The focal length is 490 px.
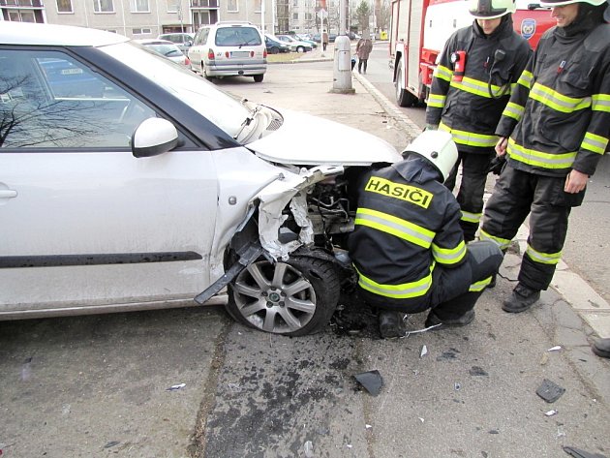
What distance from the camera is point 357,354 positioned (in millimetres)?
2781

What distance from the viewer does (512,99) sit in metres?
3.16

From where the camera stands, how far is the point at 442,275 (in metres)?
2.69

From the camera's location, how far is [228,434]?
224cm

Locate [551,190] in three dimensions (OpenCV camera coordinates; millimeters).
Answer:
(1479, -232, 2922)

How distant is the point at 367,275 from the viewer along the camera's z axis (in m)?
2.67

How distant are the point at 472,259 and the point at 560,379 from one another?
30.4 inches

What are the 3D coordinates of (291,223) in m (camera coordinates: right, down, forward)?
(-0.07, -0.03, 2.78)

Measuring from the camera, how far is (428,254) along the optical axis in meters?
2.59

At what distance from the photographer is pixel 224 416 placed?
2.34m

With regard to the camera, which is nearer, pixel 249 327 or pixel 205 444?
pixel 205 444

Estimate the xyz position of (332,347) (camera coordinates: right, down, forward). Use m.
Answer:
(0.16, 0.69, 2.85)

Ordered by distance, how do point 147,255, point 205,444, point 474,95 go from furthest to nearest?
point 474,95 > point 147,255 > point 205,444

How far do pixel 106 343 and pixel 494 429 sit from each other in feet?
7.04

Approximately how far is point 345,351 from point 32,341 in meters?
1.84

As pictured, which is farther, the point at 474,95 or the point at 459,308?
the point at 474,95

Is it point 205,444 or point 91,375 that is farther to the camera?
point 91,375

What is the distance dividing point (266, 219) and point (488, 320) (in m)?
1.61

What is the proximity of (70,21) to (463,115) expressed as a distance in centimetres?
5992

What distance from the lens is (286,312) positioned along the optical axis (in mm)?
2836

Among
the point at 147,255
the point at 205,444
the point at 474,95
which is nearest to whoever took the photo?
the point at 205,444

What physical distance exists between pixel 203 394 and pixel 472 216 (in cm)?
242

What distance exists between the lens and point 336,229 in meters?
2.95
